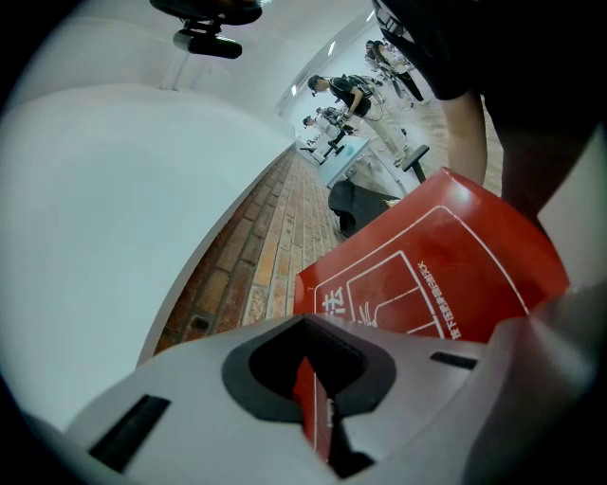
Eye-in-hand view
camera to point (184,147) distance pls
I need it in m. Around 0.325 m
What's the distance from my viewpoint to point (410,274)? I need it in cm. Around 7.5 cm
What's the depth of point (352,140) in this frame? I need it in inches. Around 70.4 in
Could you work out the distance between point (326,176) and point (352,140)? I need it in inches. Around 28.0 in
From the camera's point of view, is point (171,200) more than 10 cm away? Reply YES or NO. YES
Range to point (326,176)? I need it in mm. Around 1934 mm
